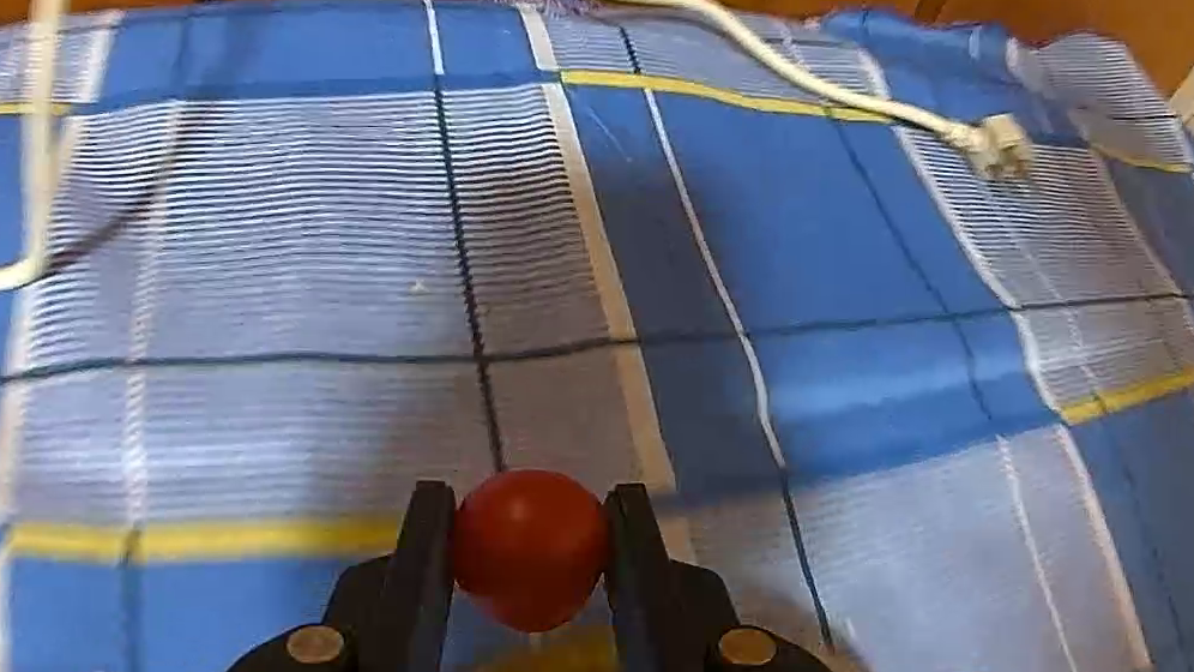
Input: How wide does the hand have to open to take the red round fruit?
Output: 2.5 centimeters
